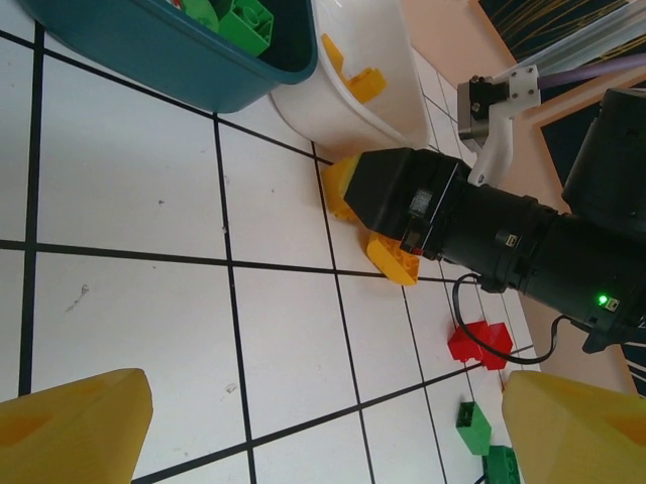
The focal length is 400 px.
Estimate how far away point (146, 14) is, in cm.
17.3
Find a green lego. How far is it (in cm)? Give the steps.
Location: (471, 426)
Edge pixels: (460, 405), (488, 452)
Size in the image = sqrt((488 - 460)^2 + (452 - 405)^2) = 55 px
True size: about 5.1 cm
Distance = focal length * true size / size in the image = 400 * 5.1 / 55 = 37.1 cm
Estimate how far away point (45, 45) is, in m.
0.193
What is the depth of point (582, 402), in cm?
7.4
